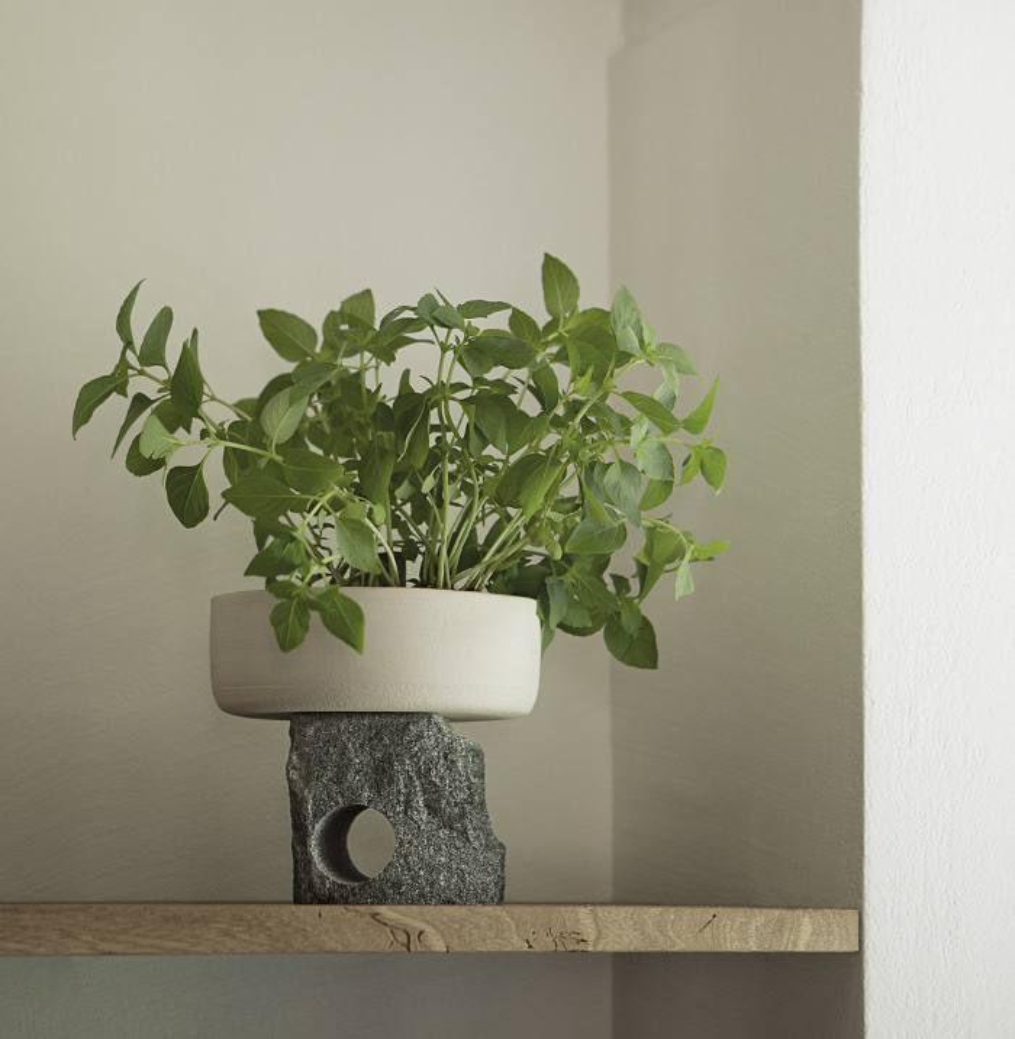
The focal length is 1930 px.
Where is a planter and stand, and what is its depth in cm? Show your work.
Location: (386, 733)
Edge pixels: (348, 591), (435, 902)
Span in pixels = √((435 − 348)² + (902 − 591)²) = 323 px
Actual span ≈ 19.3 cm
Depth = focal length × actual span / span in pixels = 1930 × 19.3 / 323 = 115.3 cm
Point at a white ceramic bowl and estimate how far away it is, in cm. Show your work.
Location: (392, 664)
Edge pixels: (212, 661), (540, 652)
Span in pixels = √((540 − 212)² + (661 − 652)²) = 328 px
Actual span ≈ 19.6 cm
Depth = focal length × actual span / span in pixels = 1930 × 19.6 / 328 = 115.3 cm
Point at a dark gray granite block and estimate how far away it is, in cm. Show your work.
Location: (409, 803)
Edge pixels: (290, 748), (502, 881)
Span in pixels = √((502 − 290)² + (881 − 748)²) = 250 px
Actual span ≈ 15.0 cm
Depth = focal length × actual span / span in pixels = 1930 × 15.0 / 250 = 115.8 cm
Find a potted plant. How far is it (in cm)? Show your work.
Location: (428, 487)
Edge pixels: (74, 429), (718, 487)
Span in pixels = √((718 − 74)² + (487 − 429)²) = 647 px
Actual span ≈ 40.4 cm
Depth = focal length × actual span / span in pixels = 1930 × 40.4 / 647 = 120.5 cm
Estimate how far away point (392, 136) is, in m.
1.52
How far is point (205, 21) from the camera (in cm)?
146.9
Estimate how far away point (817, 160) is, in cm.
133.4
